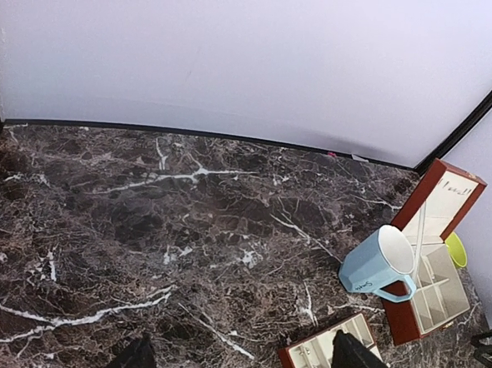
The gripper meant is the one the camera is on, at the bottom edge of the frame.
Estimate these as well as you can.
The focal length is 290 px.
Tell the distance of the fingers tips to the blue mug at [382, 261]. Measure in m. Tell me briefly.
=> Distance is 0.324 m.
